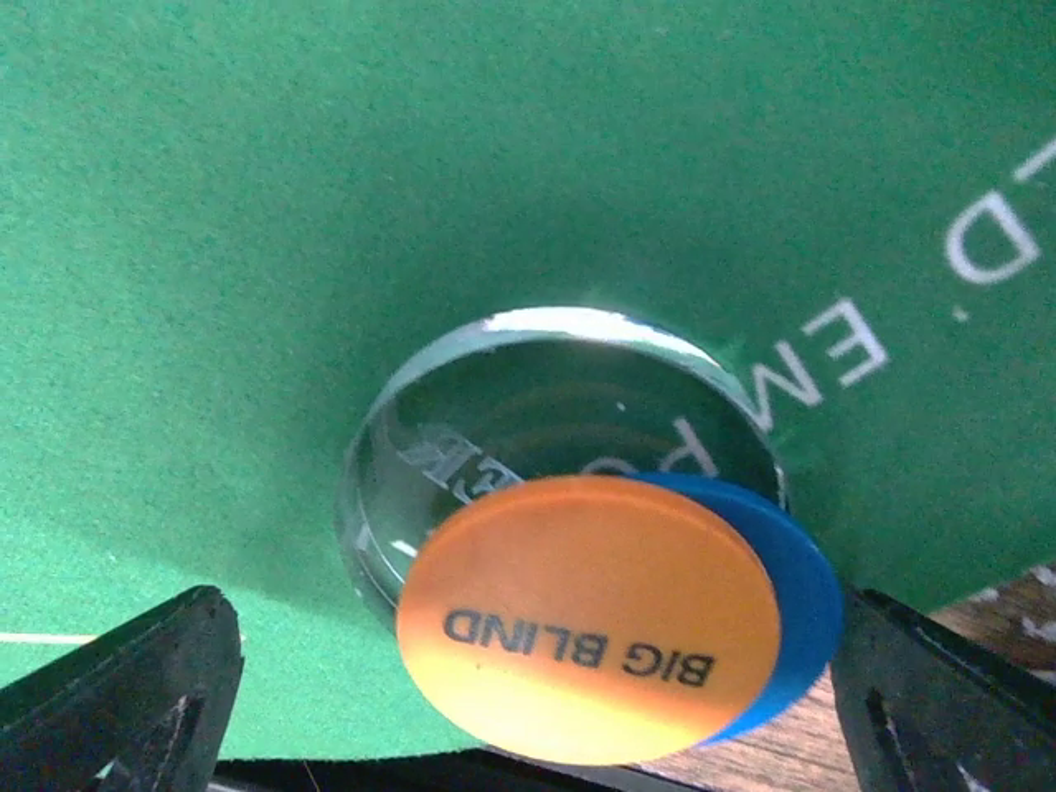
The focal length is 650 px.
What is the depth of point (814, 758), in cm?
12.0
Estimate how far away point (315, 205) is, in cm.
7.5
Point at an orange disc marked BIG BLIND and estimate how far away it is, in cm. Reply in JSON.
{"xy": [588, 619], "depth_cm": 7.9}
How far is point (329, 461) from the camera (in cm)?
9.2
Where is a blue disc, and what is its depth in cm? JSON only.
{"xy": [804, 581], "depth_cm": 7.9}
